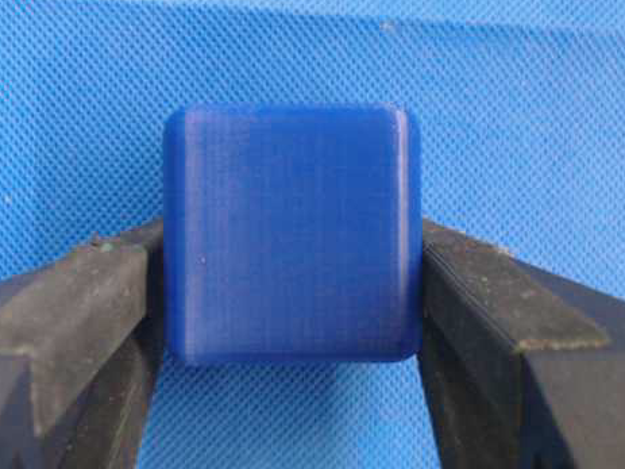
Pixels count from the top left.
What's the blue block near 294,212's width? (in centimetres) 4.1 cm.
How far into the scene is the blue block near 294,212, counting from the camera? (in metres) 0.135 m.
